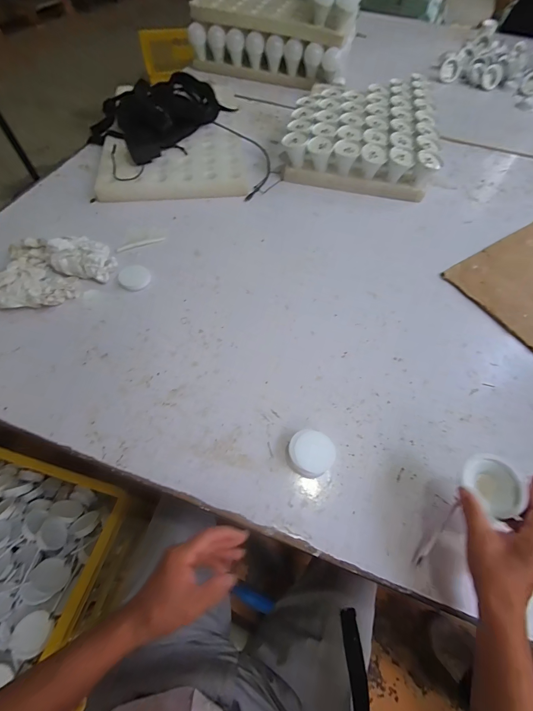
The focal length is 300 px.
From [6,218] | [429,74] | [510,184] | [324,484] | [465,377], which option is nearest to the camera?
[324,484]

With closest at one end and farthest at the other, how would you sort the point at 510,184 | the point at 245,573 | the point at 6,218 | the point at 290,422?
1. the point at 290,422
2. the point at 6,218
3. the point at 510,184
4. the point at 245,573

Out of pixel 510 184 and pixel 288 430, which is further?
pixel 510 184

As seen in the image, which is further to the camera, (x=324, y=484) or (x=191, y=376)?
(x=191, y=376)

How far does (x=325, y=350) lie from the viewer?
1.854 feet

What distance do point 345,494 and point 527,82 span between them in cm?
165.2

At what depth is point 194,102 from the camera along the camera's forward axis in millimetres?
928

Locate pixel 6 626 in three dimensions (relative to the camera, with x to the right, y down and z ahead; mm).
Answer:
(-545, 568, 626)

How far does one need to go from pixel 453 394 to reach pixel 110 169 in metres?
0.915

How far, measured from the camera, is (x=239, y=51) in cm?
111.7

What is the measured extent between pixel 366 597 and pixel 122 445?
482 mm

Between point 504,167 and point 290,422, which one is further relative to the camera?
point 504,167

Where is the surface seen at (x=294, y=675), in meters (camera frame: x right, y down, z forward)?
(0.039, 0.448, 0.421)

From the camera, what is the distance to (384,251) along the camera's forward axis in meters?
0.695

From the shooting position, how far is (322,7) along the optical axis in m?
1.002

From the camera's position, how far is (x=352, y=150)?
0.757 metres

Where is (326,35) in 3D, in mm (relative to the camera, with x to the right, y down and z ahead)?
(196, -1061, 1023)

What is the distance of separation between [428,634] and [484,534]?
0.896 metres

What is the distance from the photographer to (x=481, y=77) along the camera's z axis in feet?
3.888

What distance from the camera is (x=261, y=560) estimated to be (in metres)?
0.994

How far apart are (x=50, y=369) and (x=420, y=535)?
0.639m

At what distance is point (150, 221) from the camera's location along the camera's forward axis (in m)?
0.731

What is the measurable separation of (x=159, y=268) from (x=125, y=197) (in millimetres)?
260
